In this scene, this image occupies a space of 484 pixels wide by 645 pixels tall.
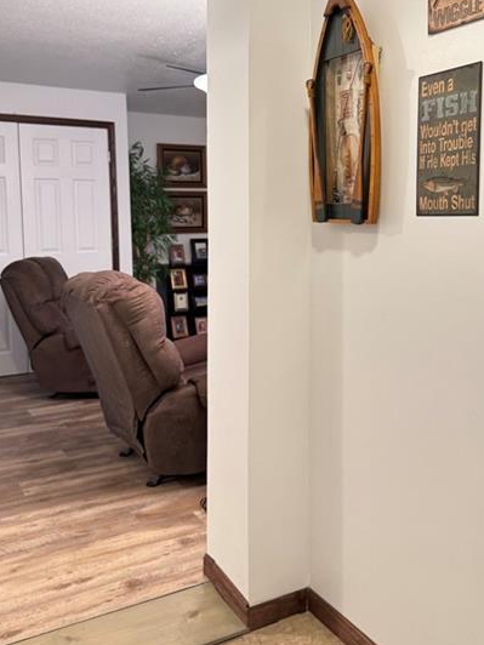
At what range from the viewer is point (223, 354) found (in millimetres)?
2322

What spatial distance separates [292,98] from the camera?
210cm

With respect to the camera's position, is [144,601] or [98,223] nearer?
[144,601]

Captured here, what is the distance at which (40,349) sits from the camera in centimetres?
501

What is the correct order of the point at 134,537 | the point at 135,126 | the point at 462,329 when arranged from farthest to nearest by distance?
the point at 135,126
the point at 134,537
the point at 462,329

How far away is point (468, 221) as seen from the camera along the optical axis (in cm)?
159

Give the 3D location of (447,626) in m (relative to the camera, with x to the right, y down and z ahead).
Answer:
(0.52, 0.77, 1.77)

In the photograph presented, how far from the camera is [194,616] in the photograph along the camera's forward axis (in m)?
2.33

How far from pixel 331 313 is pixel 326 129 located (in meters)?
0.56

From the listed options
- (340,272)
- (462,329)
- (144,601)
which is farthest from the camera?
(144,601)

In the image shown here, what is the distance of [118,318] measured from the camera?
10.6ft

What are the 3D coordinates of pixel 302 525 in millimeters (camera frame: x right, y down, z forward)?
(204, 673, 2330)

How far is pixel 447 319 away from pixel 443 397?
20 cm

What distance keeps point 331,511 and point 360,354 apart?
55 centimetres

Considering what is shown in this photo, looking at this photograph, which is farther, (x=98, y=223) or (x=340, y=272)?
(x=98, y=223)

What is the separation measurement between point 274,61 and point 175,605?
1.81m

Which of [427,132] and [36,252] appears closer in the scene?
[427,132]

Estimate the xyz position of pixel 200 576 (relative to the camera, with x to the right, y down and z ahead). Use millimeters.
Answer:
(-149, 929, 2604)

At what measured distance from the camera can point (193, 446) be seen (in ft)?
11.0

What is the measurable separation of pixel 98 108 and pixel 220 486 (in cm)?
433

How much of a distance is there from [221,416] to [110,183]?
4015 mm

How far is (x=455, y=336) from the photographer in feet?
5.45

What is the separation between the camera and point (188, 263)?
280 inches
